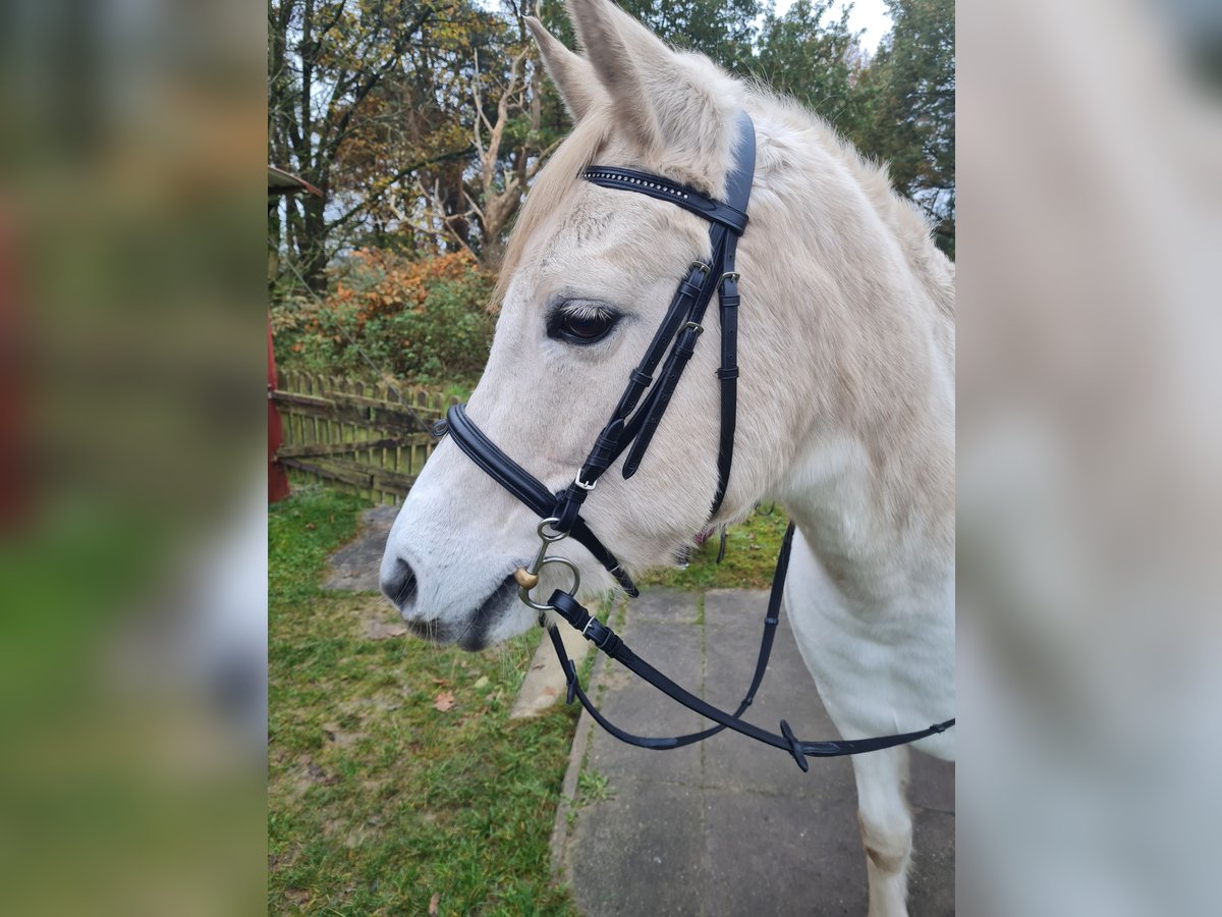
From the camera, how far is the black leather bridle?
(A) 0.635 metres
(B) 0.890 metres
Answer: B
